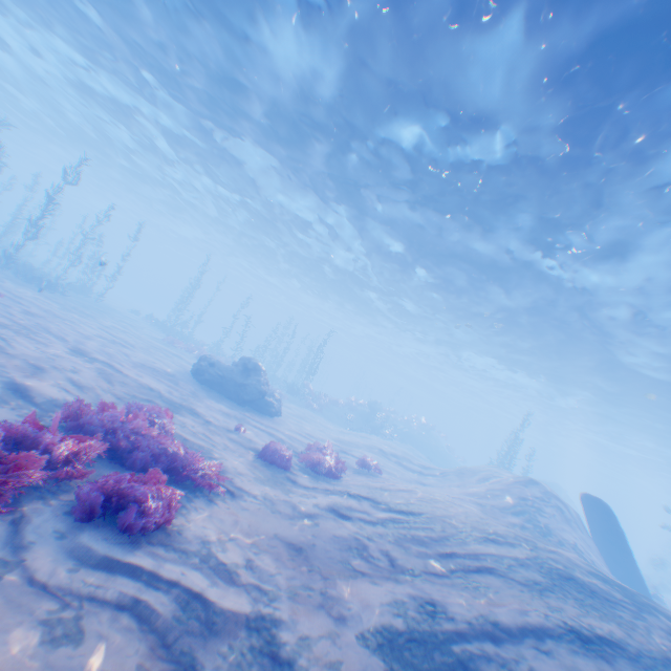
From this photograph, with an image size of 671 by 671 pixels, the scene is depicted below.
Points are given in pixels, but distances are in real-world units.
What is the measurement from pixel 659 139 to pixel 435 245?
10768 millimetres

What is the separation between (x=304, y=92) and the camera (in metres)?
13.5

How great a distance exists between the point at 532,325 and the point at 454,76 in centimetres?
1761

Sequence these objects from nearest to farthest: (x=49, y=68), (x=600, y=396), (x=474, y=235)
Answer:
(x=474, y=235) → (x=49, y=68) → (x=600, y=396)

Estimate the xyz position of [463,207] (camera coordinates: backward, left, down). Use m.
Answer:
(-15.19, -5.81, -5.81)

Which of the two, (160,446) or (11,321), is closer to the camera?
(160,446)

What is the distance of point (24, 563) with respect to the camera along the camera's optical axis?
324 cm

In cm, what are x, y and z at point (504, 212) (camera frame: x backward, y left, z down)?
(-1427, -720, -524)

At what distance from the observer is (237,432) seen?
37.5 ft

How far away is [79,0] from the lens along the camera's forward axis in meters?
14.8

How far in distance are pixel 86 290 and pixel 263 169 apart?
62.9 feet

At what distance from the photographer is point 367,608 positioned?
4.63 meters

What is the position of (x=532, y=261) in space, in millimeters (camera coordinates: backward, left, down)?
(-16453, -9641, -3625)

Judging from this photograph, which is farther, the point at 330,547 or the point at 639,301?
the point at 639,301

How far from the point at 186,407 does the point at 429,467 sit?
581 inches

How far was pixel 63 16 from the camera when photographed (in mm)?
16375

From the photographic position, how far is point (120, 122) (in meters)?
24.5

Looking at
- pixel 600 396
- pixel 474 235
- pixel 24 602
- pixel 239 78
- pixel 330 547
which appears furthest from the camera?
pixel 600 396

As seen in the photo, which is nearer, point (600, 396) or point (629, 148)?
point (629, 148)

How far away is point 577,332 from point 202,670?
24.2 m

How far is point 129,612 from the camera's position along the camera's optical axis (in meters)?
3.29

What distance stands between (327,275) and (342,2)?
995 inches

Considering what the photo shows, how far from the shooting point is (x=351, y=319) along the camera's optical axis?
48.9m
